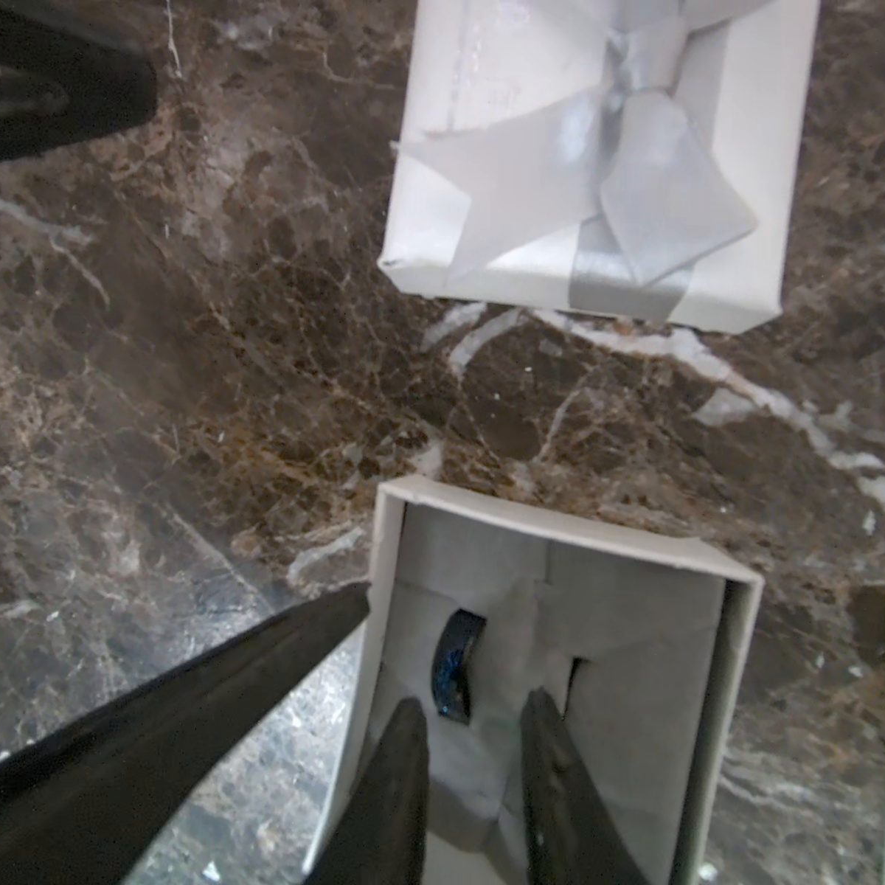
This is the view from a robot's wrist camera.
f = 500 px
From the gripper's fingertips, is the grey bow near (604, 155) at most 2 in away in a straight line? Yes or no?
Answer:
No.
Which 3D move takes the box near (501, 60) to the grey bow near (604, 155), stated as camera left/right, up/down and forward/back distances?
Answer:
Right 0.7 in, down 0.7 in, back 0.1 in.
